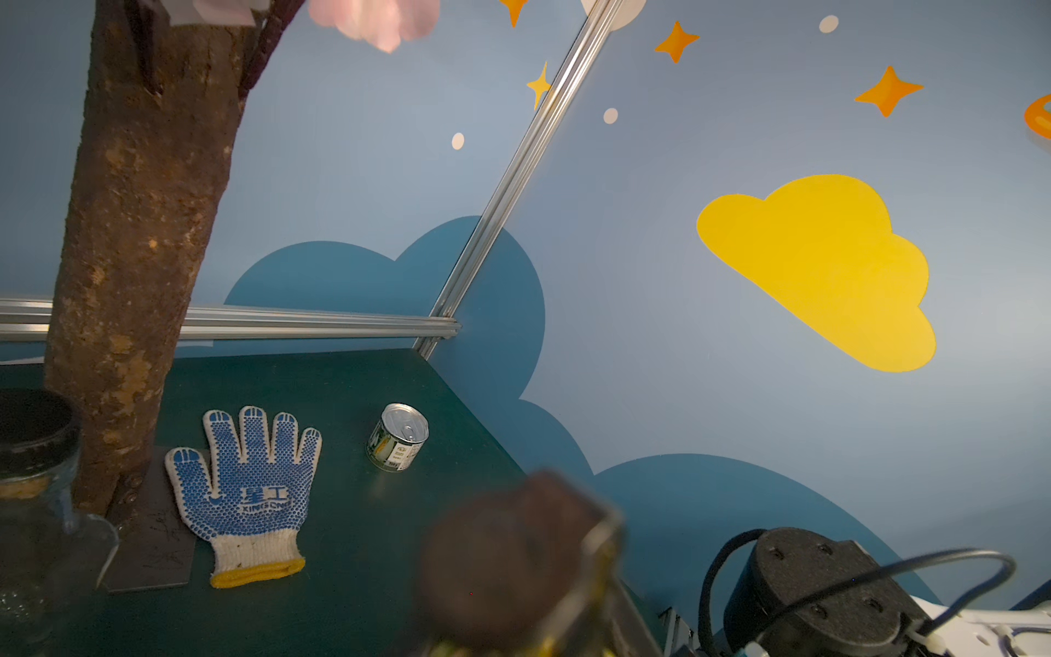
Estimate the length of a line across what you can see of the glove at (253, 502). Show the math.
Actual span ~ 16.4 cm
Edge pixels: (239, 433), (269, 578)
Apparent span = sqrt((269 - 239)**2 + (578 - 433)**2) = 148 px
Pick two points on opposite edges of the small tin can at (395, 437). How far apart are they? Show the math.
Actual span ~ 6.5 cm
Edge pixels: (376, 427), (419, 449)
Apparent span = sqrt((419 - 376)**2 + (449 - 427)**2) = 48 px
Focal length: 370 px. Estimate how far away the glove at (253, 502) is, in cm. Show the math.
Distance = focal length * actual span / apparent span = 370 * 16.4 / 148 = 41.0 cm
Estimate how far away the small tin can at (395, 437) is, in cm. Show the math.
Distance = focal length * actual span / apparent span = 370 * 6.5 / 48 = 50.1 cm
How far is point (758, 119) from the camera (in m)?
0.538
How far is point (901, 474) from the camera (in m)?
0.496
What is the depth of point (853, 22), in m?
0.482
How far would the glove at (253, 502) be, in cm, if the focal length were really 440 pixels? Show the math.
Distance = focal length * actual span / apparent span = 440 * 16.4 / 148 = 48.8 cm
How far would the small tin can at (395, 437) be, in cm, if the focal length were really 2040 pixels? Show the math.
Distance = focal length * actual span / apparent span = 2040 * 6.5 / 48 = 276.2 cm
